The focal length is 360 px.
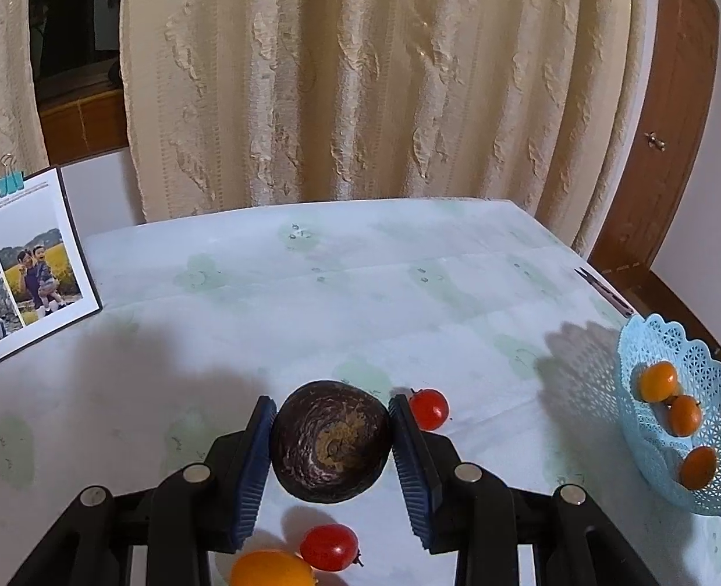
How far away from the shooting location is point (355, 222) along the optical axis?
1.368 feet

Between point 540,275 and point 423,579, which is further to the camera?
point 540,275

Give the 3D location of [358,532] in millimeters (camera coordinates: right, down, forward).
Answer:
(1, 132, 166)

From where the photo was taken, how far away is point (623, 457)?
20.9 centimetres

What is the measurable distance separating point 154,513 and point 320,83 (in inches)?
24.35

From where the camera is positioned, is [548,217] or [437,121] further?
[548,217]

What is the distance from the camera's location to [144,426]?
194 mm

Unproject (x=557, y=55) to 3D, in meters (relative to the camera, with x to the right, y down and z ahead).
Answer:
(0.451, -0.535, 0.582)

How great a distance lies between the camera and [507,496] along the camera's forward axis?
6.6 centimetres

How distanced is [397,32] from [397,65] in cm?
6.5

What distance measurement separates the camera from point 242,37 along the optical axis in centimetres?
39.0

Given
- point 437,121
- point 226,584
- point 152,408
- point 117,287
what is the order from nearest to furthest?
point 226,584 < point 152,408 < point 117,287 < point 437,121

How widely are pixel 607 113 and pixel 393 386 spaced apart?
0.931 metres

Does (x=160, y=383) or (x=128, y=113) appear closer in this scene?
(x=160, y=383)

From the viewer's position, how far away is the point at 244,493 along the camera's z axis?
0.234ft

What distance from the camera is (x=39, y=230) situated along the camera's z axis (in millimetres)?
209

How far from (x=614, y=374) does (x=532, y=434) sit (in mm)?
136

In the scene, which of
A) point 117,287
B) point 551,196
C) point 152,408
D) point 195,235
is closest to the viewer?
point 152,408

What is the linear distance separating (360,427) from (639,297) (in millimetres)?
2562

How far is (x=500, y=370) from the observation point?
0.273 meters

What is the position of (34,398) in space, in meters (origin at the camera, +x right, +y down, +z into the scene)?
(-0.255, 0.080, 0.184)

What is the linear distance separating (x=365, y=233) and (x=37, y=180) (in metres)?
0.346

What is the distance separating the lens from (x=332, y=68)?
1.572 ft
